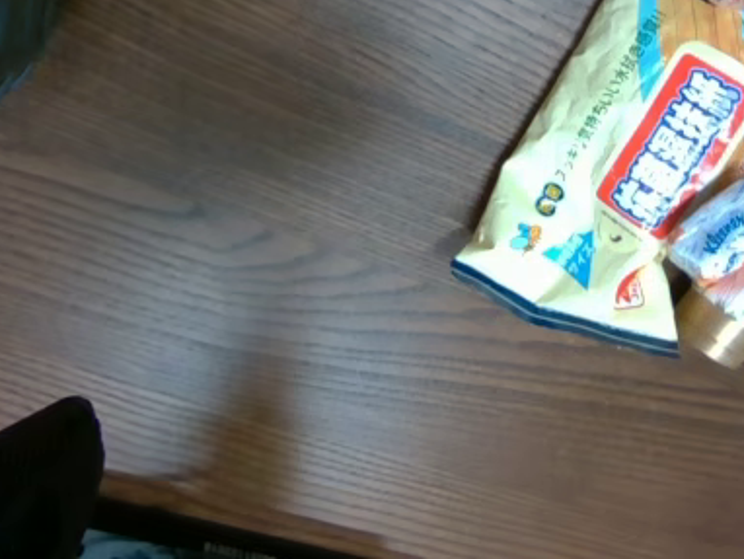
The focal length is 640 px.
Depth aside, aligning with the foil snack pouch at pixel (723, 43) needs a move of 6 inches to the right and 0 inches up.
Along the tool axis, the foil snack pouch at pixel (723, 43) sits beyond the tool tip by 10 inches.
